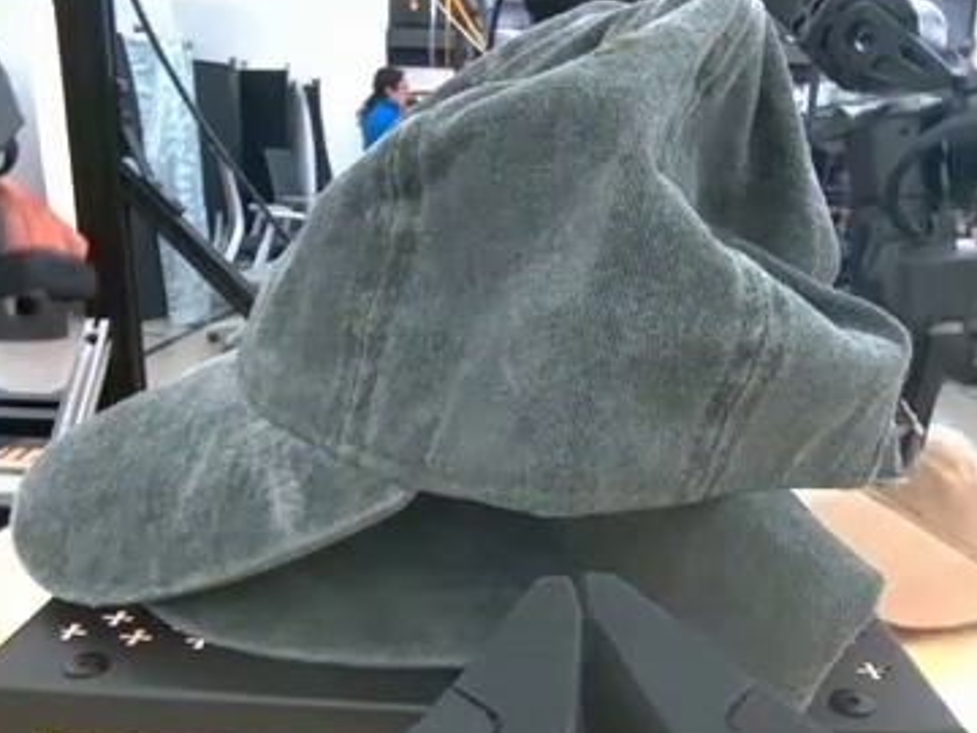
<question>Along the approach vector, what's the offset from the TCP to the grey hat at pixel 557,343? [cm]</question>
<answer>Looks like 5.1 cm.</answer>
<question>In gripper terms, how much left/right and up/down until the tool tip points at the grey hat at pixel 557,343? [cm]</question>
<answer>0.1 cm left and 2.2 cm up, then it's aligned.</answer>
